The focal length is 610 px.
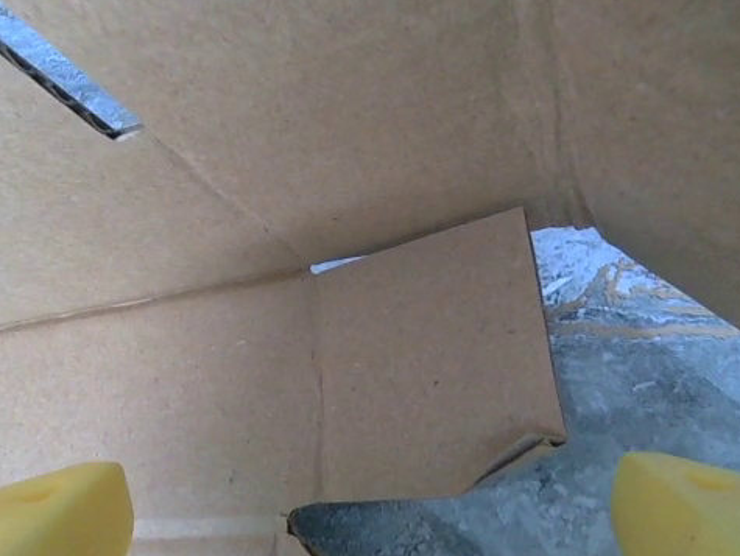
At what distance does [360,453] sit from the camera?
129 mm

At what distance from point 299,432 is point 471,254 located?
54mm

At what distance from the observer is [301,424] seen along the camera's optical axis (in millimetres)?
137

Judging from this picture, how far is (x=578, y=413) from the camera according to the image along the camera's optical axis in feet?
0.390

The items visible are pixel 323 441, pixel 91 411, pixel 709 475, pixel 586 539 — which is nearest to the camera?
pixel 709 475

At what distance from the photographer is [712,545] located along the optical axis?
0.071 metres

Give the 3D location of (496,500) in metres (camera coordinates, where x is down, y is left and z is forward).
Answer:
(0.043, -0.024, 0.120)

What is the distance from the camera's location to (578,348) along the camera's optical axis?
12.2 cm

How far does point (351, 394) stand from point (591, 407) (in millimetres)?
49

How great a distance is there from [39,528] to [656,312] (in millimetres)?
109

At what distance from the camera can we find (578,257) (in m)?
0.127

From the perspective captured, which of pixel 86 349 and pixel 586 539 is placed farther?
pixel 86 349

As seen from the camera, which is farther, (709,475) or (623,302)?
(623,302)

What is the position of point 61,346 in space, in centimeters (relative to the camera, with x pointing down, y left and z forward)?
(1.9, 8.4, 16.5)

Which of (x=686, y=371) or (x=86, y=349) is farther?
(x=86, y=349)

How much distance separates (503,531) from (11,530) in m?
0.084

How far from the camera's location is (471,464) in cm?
11.8

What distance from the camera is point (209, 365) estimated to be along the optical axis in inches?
5.86

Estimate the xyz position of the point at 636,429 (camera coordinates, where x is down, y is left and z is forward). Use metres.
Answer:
(0.028, -0.050, 0.115)

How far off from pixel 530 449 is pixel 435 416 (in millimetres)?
19

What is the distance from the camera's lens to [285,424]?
13.8 centimetres

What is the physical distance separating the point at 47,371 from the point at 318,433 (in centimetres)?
8.3

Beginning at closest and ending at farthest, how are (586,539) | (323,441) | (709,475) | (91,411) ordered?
(709,475) < (586,539) < (323,441) < (91,411)
